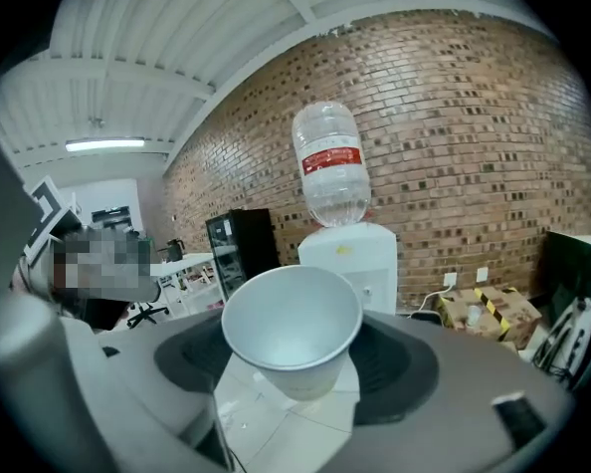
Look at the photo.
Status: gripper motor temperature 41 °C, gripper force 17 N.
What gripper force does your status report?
17 N
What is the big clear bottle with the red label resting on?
A white water dispenser.
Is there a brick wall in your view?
Yes, there is.
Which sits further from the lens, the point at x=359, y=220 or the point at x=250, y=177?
point at x=250, y=177
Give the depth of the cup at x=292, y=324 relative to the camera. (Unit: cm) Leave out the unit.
10.3
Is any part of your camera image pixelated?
Yes, a patch on the left side is pixelated.
